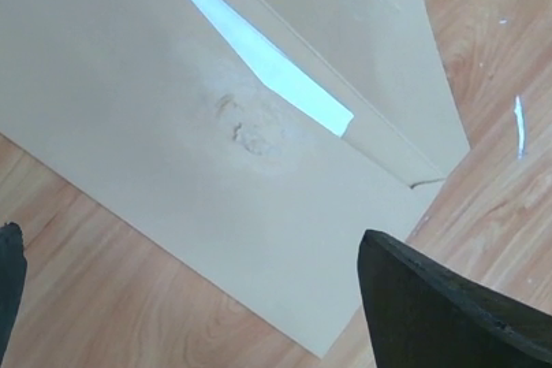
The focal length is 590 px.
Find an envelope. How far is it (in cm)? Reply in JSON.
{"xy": [78, 52], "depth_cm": 23.0}
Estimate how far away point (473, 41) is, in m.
0.293
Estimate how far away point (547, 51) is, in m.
0.310
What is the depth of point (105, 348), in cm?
25.0
